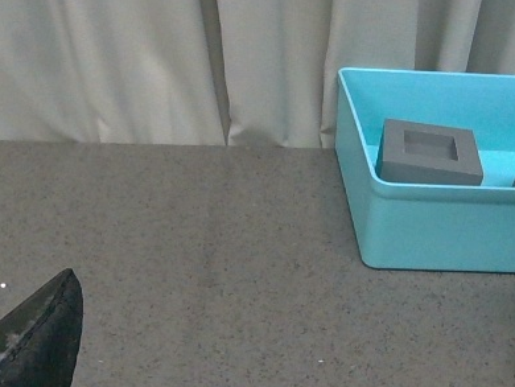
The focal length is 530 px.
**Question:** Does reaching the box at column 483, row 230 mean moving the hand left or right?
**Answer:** right

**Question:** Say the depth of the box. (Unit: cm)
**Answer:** 45 centimetres

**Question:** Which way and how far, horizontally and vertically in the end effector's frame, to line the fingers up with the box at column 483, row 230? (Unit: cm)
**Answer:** right: 20 centimetres; down: 19 centimetres

